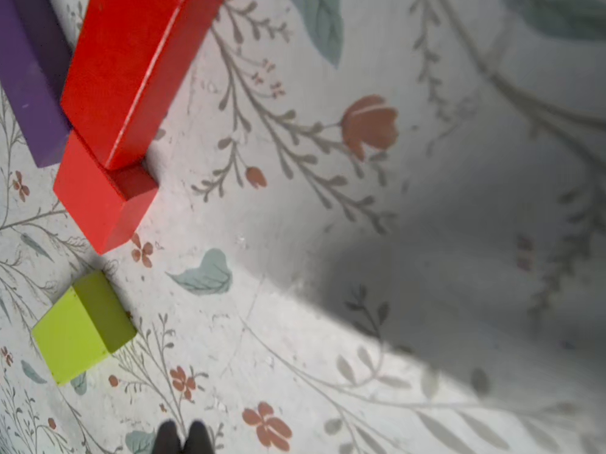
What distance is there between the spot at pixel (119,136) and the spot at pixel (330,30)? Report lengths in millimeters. ~60 mm
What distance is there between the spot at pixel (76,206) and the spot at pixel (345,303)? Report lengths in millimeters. ~90 mm
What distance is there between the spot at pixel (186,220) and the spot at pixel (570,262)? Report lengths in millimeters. ~89 mm
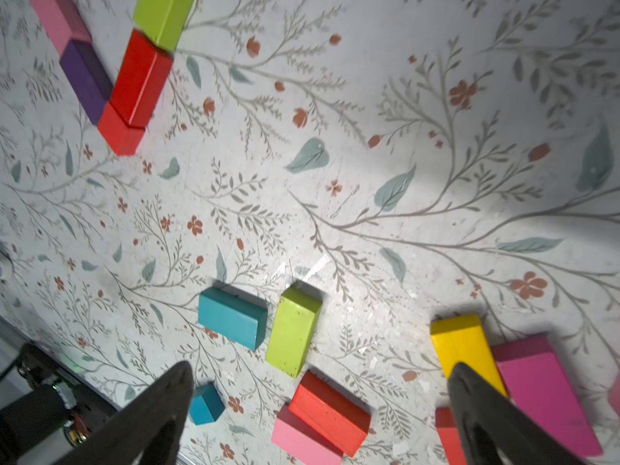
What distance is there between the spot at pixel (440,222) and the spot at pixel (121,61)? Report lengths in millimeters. ~284 mm
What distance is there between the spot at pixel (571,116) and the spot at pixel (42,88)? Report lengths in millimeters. ~440 mm
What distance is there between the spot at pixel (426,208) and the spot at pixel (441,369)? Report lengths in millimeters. ~103 mm
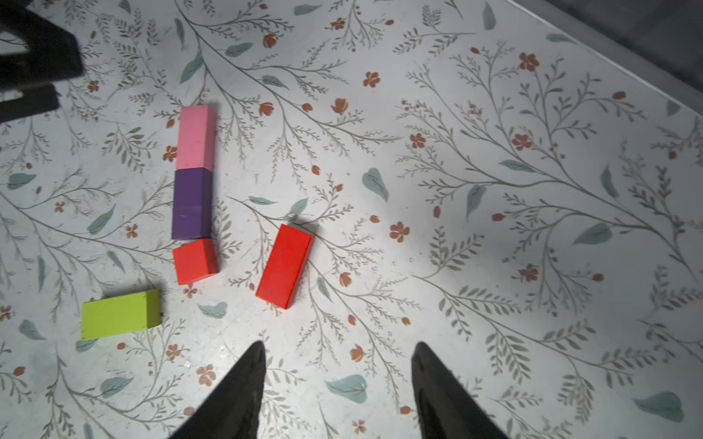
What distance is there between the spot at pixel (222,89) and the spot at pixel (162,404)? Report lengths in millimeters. ~276 mm
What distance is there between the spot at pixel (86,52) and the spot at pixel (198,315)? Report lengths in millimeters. ~308 mm
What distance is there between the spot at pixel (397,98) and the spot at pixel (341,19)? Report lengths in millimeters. ~103 mm
